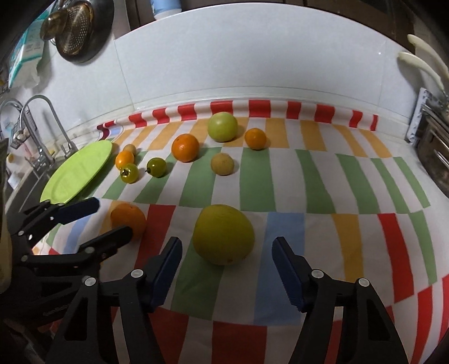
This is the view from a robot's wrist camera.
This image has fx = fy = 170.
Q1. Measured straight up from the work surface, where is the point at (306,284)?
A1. Measured up from the work surface, the point at (306,284) is at 6.6 cm.

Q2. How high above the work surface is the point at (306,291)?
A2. The point at (306,291) is 6.7 cm above the work surface.

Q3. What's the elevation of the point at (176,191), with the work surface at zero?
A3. Measured up from the work surface, the point at (176,191) is at 0.0 cm.

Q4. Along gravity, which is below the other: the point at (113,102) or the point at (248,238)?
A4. Of the point at (113,102) and the point at (248,238), the point at (248,238) is lower.

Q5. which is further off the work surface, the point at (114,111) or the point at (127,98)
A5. Of the point at (114,111) and the point at (127,98), the point at (127,98) is higher.

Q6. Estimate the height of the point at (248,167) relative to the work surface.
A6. Relative to the work surface, the height of the point at (248,167) is 0.0 cm.

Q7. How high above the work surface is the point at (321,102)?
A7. The point at (321,102) is 4.1 cm above the work surface.

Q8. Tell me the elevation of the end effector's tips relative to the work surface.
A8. The tool tip's height over the work surface is 2.6 cm.

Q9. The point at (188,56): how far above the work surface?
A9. The point at (188,56) is 13.9 cm above the work surface.

